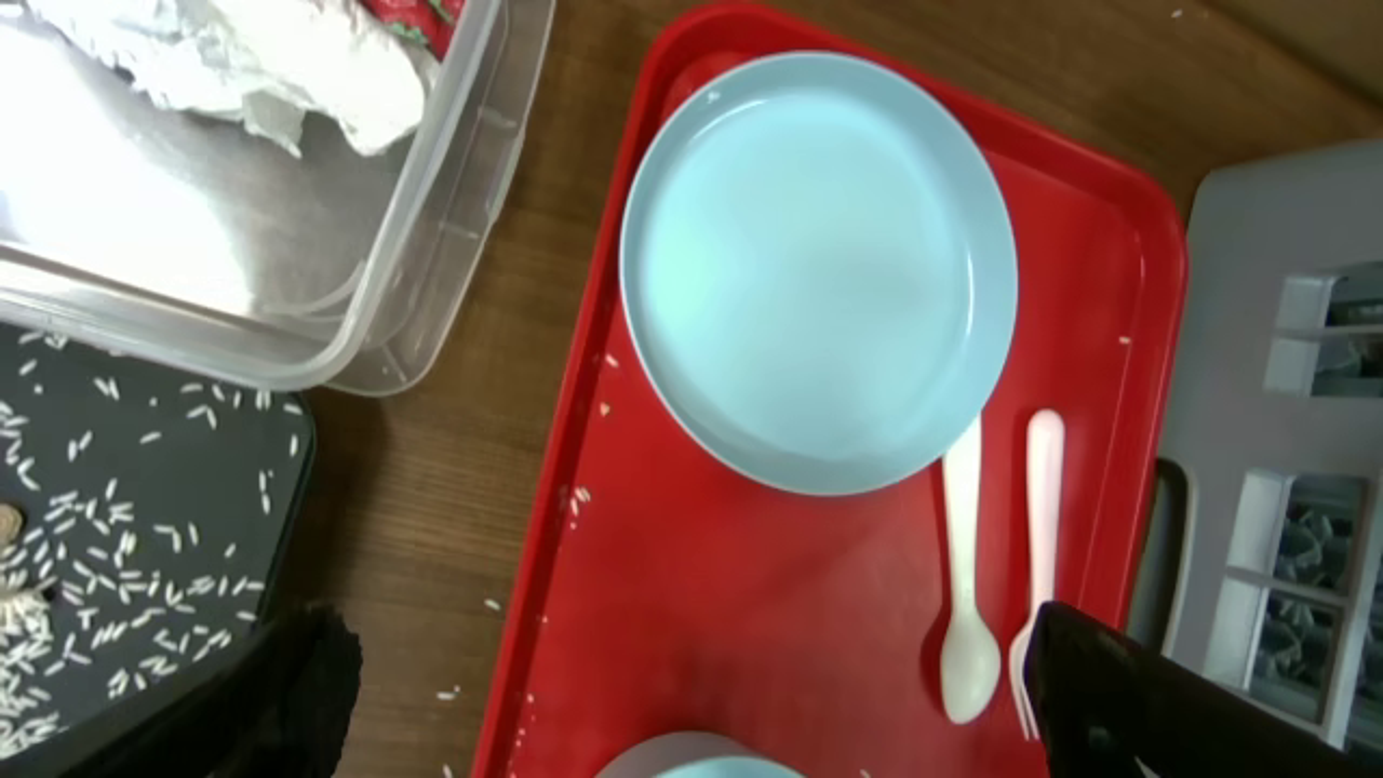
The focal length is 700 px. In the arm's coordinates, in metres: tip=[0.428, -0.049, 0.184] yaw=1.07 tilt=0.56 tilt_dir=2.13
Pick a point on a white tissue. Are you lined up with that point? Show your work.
White tissue: pixel (238, 63)
Going straight down, the gripper lands at: (551, 487)
Offset right in the image: about -0.102 m
Offset up in the image: about 0.136 m
Image right, in the arm's axes = (cos(yaw), sin(yaw)) = (cos(1.07), sin(1.07)) = (0.480, 0.877)
Image up, in the arm's axes = (-sin(yaw), cos(yaw)) = (-0.877, 0.480)
Move = offset right * image right + offset up * image up = -0.102 * (0.480, 0.877) + 0.136 * (-0.877, 0.480) = (-0.168, -0.024) m
New position = tip + move = (0.428, -0.049) + (-0.168, -0.024) = (0.260, -0.073) m
Distance to move = sqrt((-0.168)^2 + (-0.024)^2) = 0.170 m
Lined up (within 0.02 m)? 0.170 >= 0.02, so no
